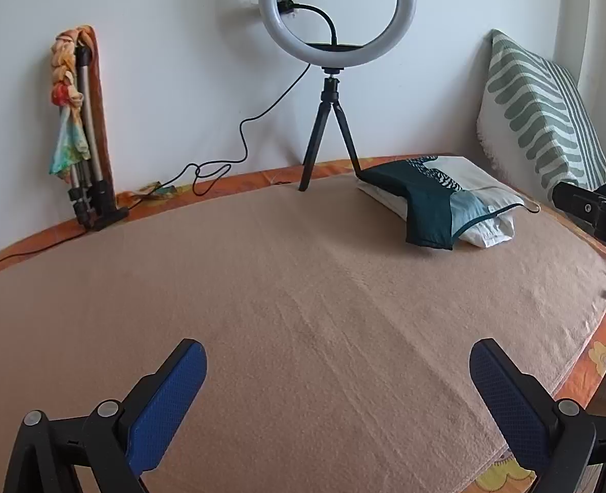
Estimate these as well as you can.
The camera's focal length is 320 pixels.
Input: What's the camera depth reading for the spot at pixel (x=180, y=75)? Roughly is fine. Answer in a sentence.
Output: It's about 18 in away.
Input: am i right that the spot at pixel (x=559, y=105) is further from camera than the spot at pixel (x=281, y=302)
Output: yes
Input: What is the distance between the camera and the spot at pixel (x=340, y=455)? Roughly is fine. Tell me briefly.
Output: 8 in.
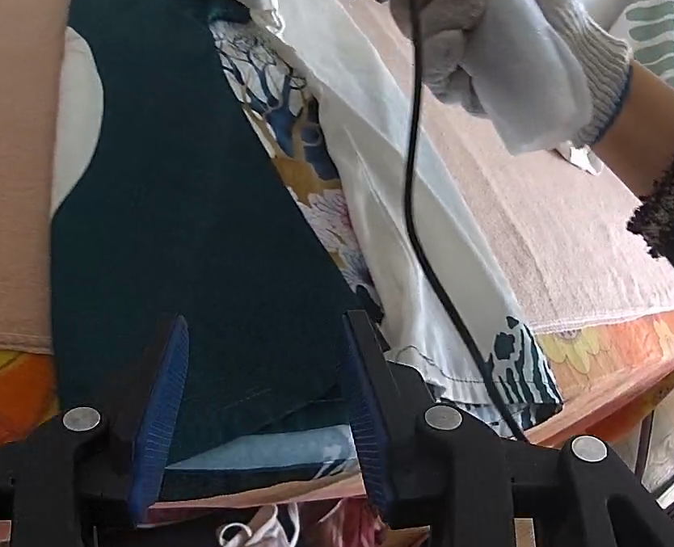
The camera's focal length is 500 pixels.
Input: What's the camera depth reading for the spot at pixel (x=153, y=73)? Roughly is fine. Answer in a sentence.
Output: It's about 10 in away.
Input: am i right that the spot at pixel (x=330, y=39) is further from camera than the spot at pixel (x=572, y=164)
Output: no
Input: What is the distance between the camera and the spot at pixel (x=625, y=371)? Roughly is fine. Tell me briefly.
Output: 14 in.
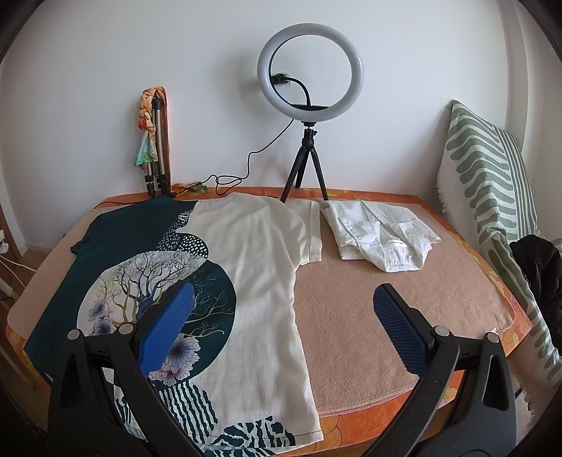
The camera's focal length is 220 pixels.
Input: What's the camera depth reading for the spot at pixel (x=455, y=175)? Roughly is fine. Answer in a sentence.
Output: It's about 21 in away.
Input: am i right that the spot at pixel (x=226, y=178) is further from camera than the spot at pixel (x=403, y=239)
Output: yes
Input: What is the distance between the camera and the spot at pixel (x=178, y=179)? Roughly is fine. Tell me briefly.
Output: 24 in.
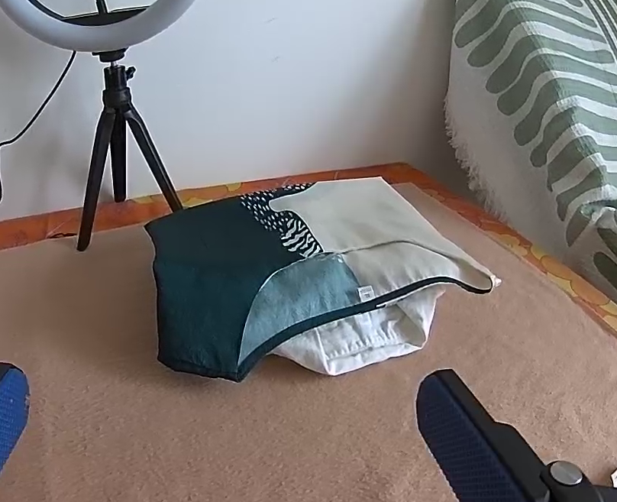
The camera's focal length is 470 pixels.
Input: What's the camera depth reading for the spot at pixel (x=548, y=189)? Roughly is fine. Answer in a sentence.
Output: It's about 22 in away.
Input: am i right that the spot at pixel (x=444, y=76) is further from camera than the spot at pixel (x=188, y=445)
Output: yes
Input: What is the distance between the camera and the spot at pixel (x=114, y=156)? Roughly is fine. Tell me briefly.
Output: 20 in.
